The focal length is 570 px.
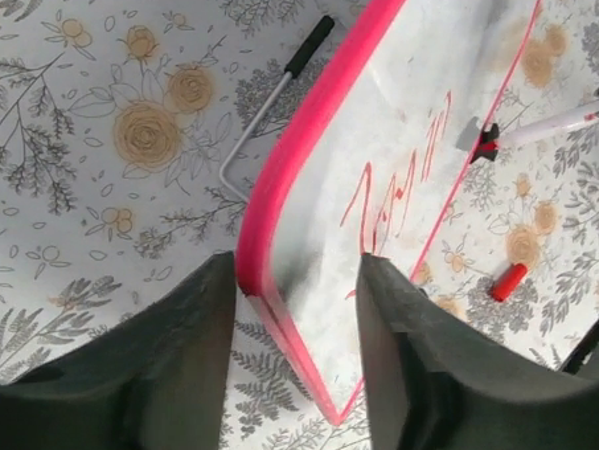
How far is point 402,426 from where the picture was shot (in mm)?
83

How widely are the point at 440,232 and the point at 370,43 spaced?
33.2 cm

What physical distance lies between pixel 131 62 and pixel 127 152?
0.176 ft

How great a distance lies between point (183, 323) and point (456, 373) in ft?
0.148

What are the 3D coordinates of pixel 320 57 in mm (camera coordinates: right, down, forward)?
(15, -118, 395)

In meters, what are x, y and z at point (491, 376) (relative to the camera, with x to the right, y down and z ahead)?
(0.024, 0.019, 0.072)

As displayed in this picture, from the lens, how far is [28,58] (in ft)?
0.989

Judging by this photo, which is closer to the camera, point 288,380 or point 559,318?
point 288,380

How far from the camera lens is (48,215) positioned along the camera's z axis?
0.302 meters

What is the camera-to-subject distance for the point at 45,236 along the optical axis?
0.301 m

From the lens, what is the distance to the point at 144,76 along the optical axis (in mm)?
332

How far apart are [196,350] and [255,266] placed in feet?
0.093

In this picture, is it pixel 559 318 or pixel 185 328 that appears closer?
pixel 185 328

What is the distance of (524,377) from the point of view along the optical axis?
0.240 feet

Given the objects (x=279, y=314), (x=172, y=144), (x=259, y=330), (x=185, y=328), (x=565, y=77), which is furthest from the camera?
(x=565, y=77)

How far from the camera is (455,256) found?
444mm

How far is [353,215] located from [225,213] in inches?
7.58

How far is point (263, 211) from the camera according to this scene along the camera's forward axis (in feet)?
0.375

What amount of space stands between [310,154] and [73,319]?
0.233m

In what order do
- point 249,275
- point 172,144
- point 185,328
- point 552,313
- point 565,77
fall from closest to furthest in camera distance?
point 185,328 < point 249,275 < point 172,144 < point 552,313 < point 565,77

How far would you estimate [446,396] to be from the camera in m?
0.065

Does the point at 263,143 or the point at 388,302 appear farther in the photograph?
the point at 263,143

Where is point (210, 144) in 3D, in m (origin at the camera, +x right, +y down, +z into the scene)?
(-0.055, -0.050, 0.350)
